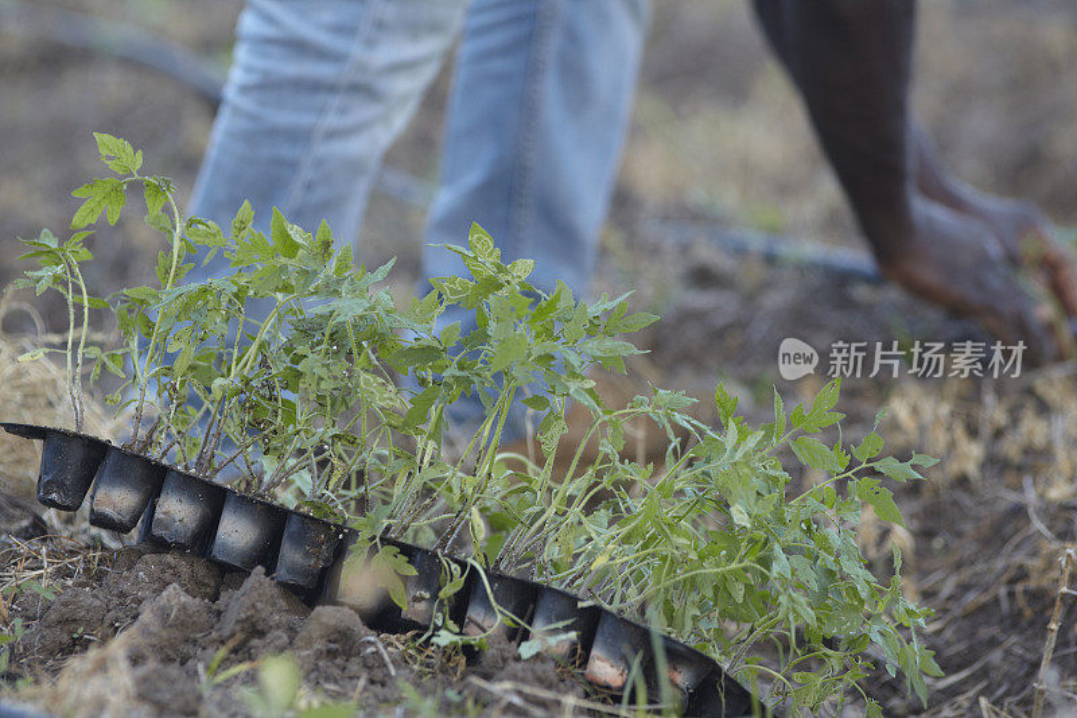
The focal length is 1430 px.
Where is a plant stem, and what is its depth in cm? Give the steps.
Position in the image: (158, 325)
Edge pixels: (133, 441), (171, 193)
Apparent size = √((171 - 133)² + (441 - 193)²) = 251 px
True size ≈ 13.0 cm
Distance = focal length × true size / apparent size = 1430 × 13.0 / 251 = 74.1 cm
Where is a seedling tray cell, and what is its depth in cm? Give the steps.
Position in the image: (124, 489)
Edge pixels: (101, 527), (142, 457)
Apparent size = √((142 - 101)² + (527 - 457)²) = 81 px
True size ≈ 4.2 cm
Distance = focal length × true size / apparent size = 1430 × 4.2 / 81 = 74.1 cm
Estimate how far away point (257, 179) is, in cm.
103.8
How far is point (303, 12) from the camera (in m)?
1.013
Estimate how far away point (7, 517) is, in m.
0.842
